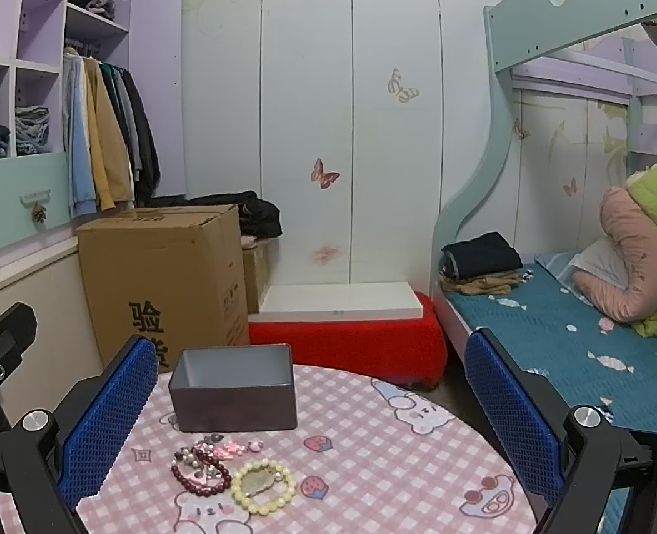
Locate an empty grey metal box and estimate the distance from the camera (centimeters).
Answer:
(233, 397), 40.6 centimeters

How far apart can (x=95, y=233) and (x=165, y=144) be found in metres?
0.709

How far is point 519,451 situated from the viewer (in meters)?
0.077

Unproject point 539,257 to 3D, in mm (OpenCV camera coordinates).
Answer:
(1061, -28, 1738)

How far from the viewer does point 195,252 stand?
97.9cm

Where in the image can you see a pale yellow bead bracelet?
[264, 486]

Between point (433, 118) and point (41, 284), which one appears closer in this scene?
point (41, 284)

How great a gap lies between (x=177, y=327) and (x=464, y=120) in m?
1.430

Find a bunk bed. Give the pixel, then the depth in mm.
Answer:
(626, 366), 891 mm

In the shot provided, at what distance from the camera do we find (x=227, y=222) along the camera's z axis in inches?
45.55

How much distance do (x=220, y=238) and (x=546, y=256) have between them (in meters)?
1.536

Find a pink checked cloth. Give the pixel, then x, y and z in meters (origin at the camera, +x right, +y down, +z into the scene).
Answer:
(376, 516), at (0.047, 0.234, 0.306)

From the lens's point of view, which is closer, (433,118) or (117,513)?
(117,513)

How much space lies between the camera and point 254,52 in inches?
58.28

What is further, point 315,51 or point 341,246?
point 341,246

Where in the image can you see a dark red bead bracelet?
[200,475]

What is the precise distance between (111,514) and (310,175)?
152.7 cm

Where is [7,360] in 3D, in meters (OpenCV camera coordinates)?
(-0.112, 0.037, 0.099)

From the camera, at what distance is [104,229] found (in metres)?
0.967

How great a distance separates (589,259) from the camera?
1.353 metres

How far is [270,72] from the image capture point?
1.510m

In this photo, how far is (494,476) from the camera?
0.336 metres
